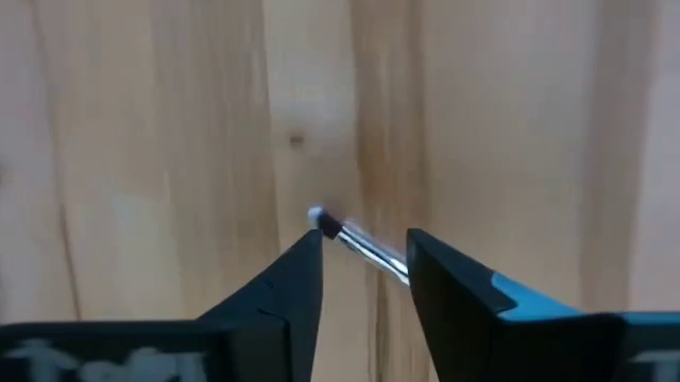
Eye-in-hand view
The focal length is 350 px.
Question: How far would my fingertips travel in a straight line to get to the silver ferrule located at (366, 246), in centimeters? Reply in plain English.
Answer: Straight-line range from the fingertips to the silver ferrule located at (366, 246): 0.3 centimeters.

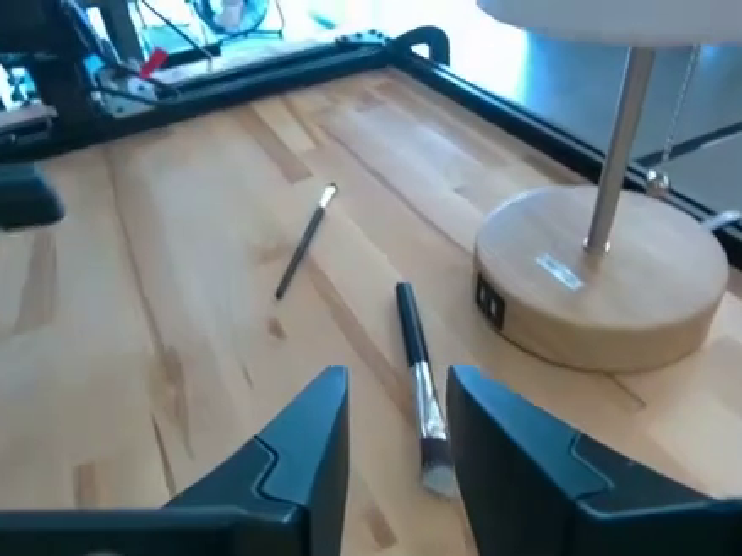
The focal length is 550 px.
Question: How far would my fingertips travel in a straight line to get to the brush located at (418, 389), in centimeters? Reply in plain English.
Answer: Straight-line range from the fingertips to the brush located at (418, 389): 18.0 centimeters.

